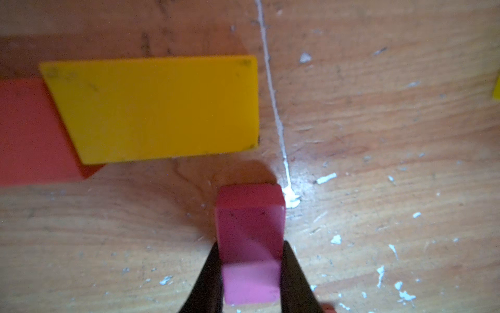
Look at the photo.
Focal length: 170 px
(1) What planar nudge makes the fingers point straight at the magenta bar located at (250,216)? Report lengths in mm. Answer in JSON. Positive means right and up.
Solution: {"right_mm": -1, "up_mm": 36}
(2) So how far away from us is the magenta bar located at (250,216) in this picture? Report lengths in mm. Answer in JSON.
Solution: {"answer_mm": 68}
